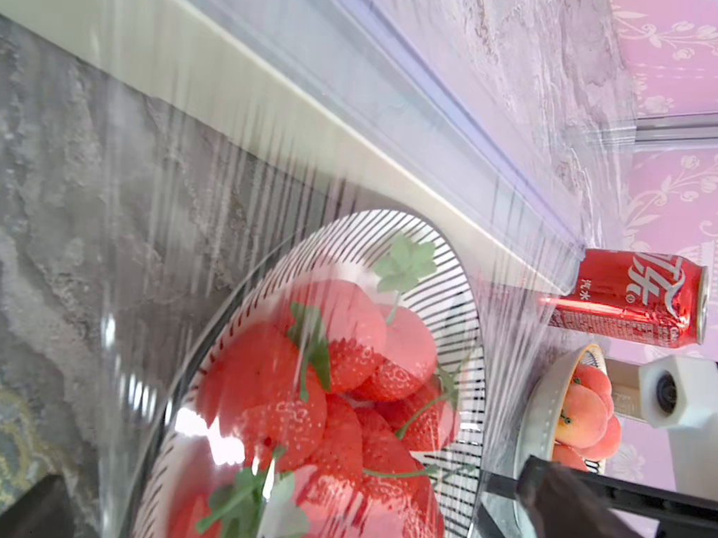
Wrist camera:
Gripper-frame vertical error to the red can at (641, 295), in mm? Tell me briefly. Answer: It's 113 mm down in the gripper's frame.
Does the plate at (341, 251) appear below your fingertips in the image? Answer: No.
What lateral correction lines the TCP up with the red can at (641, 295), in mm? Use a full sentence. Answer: Laterally, the red can at (641, 295) lies away from the gripper tips by 247 mm right.
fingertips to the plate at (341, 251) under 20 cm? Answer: yes
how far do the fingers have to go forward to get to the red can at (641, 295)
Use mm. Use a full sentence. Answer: Along where the gripper points, the separation between its tips and the red can at (641, 295) is 226 mm.
